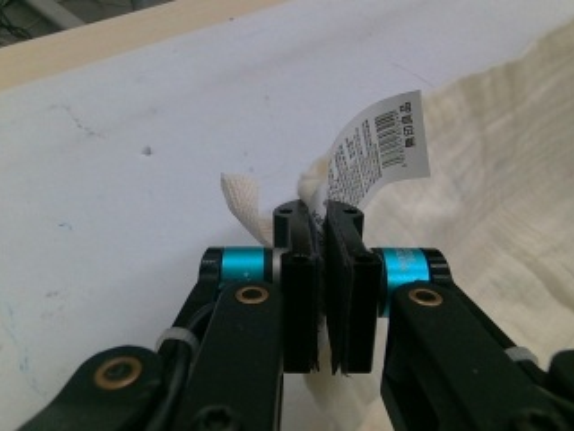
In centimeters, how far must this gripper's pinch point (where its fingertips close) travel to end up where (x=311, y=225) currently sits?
0.8

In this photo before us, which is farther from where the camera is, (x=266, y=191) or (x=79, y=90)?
(x=79, y=90)

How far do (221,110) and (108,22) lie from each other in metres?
0.131

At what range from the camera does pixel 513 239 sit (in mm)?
207

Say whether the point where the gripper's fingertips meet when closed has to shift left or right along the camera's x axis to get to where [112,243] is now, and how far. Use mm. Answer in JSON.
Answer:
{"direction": "left", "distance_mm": 88}

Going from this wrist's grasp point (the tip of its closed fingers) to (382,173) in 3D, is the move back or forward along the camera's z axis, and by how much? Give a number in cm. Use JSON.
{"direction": "forward", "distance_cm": 5.4}

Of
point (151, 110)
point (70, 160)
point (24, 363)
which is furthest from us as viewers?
point (151, 110)

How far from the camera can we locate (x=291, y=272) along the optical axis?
0.084m

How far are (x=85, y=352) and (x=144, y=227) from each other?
61 millimetres

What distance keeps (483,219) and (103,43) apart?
272mm

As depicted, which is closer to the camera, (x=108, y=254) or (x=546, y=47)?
(x=108, y=254)

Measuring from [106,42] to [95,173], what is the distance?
0.409 feet

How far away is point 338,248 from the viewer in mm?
89

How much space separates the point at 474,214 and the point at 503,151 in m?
0.043

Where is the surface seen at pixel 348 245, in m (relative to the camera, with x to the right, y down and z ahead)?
(0.014, 0.007, 0.087)

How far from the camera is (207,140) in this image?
0.225 meters

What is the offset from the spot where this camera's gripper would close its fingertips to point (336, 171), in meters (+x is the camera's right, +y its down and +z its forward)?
(0.011, -0.023, 0.028)

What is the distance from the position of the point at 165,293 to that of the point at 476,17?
35.5 centimetres

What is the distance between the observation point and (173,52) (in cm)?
27.1

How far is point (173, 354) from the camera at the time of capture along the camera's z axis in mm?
64

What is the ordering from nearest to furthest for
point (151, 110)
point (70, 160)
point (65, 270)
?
1. point (65, 270)
2. point (70, 160)
3. point (151, 110)

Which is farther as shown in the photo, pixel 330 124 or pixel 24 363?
pixel 330 124

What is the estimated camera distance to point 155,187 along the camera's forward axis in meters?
0.201

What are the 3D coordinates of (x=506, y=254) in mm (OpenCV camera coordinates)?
(112, 20, 201)

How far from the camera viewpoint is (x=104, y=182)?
20.0 centimetres

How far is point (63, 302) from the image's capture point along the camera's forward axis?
16.1 cm

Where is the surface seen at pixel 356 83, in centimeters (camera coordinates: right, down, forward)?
(4.8, -9.2, 27.1)
